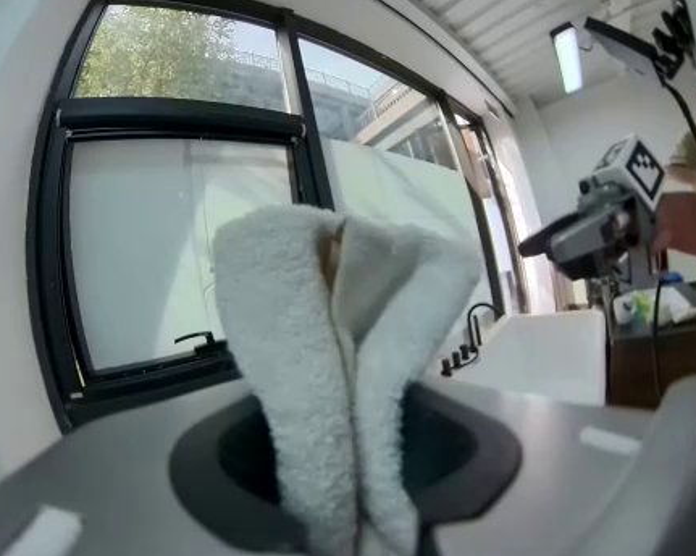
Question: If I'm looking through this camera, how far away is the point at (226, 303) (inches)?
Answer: 3.0 inches

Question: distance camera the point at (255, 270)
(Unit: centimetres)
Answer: 7.6 centimetres

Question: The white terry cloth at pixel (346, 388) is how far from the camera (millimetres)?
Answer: 81 millimetres

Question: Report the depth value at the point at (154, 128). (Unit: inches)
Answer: 18.9 inches

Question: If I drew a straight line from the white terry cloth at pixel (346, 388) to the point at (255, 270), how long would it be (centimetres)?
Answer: 5.0 centimetres

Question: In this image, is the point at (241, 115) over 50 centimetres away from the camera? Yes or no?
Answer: yes

